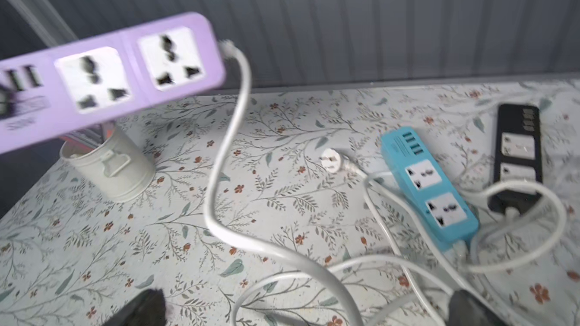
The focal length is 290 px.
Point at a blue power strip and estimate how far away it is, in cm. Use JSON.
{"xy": [451, 222], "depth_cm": 32.8}
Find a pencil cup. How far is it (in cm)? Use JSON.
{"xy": [115, 166], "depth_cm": 47.7}
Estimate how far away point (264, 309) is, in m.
0.35
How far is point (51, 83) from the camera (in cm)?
18.4
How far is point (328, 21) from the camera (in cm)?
54.1
